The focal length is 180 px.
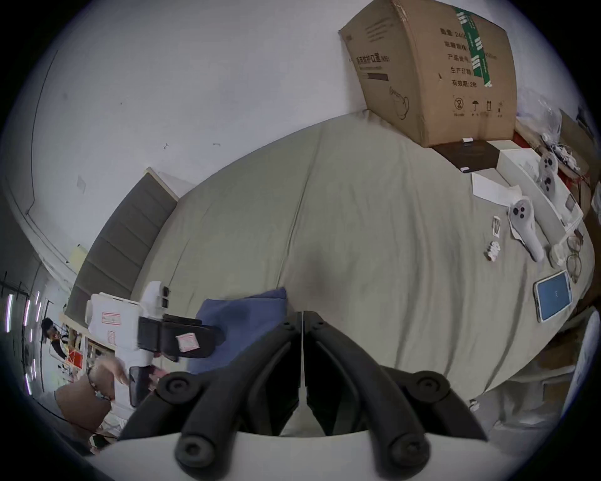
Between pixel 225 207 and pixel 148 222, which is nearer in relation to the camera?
pixel 225 207

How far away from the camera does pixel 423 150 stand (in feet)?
1.332

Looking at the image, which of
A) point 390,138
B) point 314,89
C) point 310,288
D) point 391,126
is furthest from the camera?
point 314,89

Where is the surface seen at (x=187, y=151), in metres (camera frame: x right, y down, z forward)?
(-0.758, -0.600, 0.938)

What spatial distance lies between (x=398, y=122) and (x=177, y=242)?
1.048 m

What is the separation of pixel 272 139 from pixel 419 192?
2.969 ft

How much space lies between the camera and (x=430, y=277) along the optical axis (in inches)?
9.03

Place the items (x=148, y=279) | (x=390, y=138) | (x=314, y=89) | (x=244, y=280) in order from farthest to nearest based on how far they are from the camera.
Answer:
(x=314, y=89) > (x=148, y=279) > (x=390, y=138) > (x=244, y=280)

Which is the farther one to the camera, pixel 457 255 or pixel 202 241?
pixel 202 241

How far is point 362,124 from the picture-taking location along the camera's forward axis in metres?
0.653

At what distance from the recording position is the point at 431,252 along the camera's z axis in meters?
0.250

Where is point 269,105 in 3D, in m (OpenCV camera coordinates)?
(-0.173, -0.746, 0.786)

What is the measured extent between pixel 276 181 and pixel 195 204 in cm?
56.2

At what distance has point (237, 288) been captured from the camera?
37.8 centimetres

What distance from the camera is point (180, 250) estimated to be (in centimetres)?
62.2

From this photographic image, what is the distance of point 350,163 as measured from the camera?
48.6 cm

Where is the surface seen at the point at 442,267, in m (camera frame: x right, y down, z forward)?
(0.232, 0.044, 0.228)

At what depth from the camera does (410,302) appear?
0.224 meters

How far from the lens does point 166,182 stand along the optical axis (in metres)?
1.095

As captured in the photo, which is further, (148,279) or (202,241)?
(148,279)

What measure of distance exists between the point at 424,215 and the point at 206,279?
0.547 meters

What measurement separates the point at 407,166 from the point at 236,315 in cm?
53.8

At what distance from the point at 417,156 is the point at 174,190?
155.2 cm
